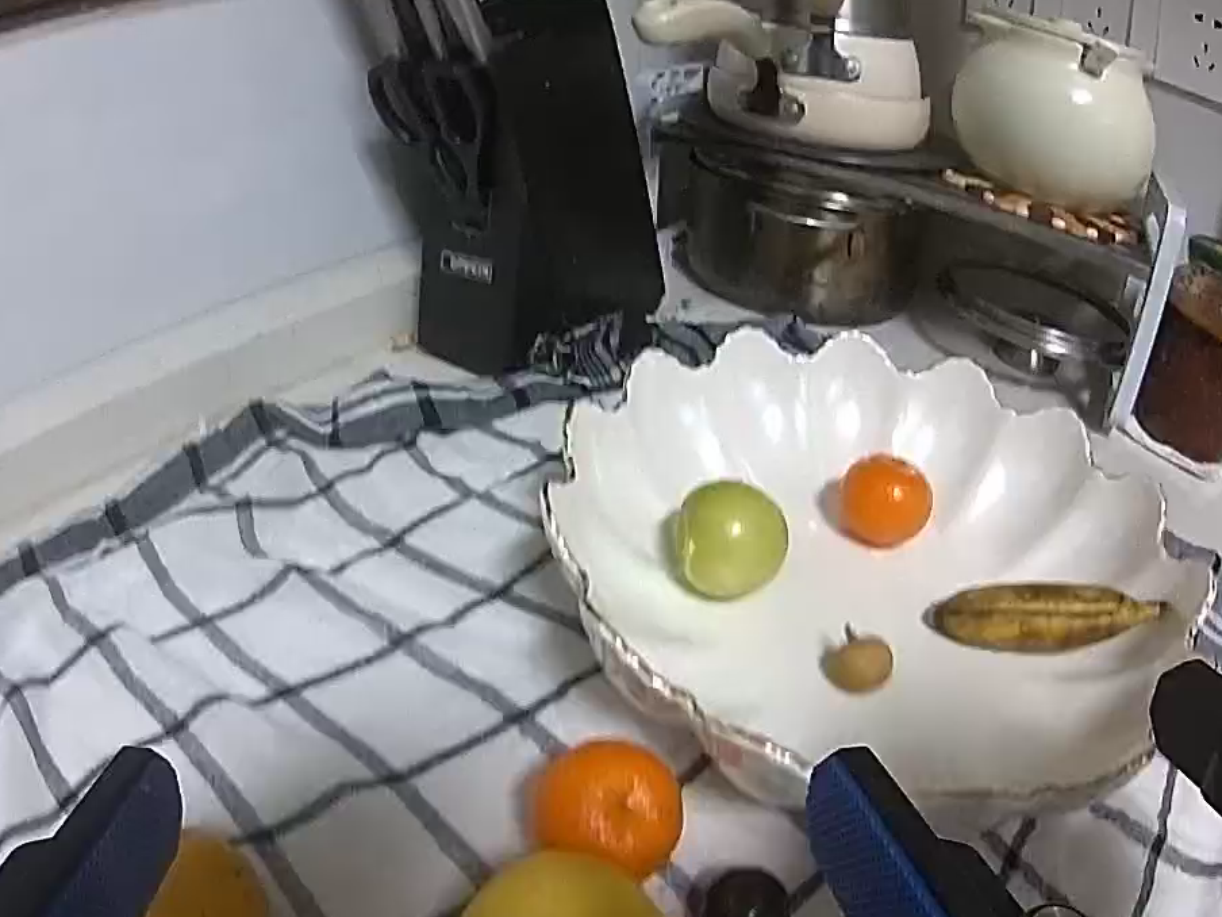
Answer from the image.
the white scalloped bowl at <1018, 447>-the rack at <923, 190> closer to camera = white scalloped bowl
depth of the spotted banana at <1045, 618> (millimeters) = 284
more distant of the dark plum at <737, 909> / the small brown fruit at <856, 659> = small brown fruit
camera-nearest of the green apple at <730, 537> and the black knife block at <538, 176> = green apple
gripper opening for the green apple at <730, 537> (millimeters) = 49
